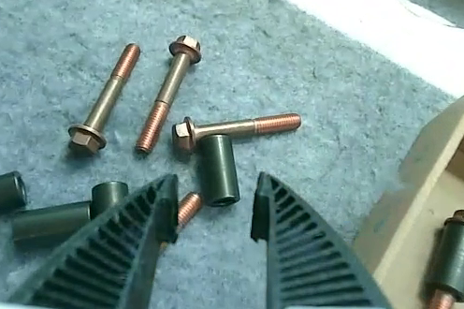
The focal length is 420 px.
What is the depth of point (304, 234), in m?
0.097
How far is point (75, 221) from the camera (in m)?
0.197
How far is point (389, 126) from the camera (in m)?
0.261
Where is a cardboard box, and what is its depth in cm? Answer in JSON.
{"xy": [435, 168], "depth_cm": 19.1}
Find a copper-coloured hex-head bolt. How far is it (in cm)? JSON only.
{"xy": [185, 48], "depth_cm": 25.2}
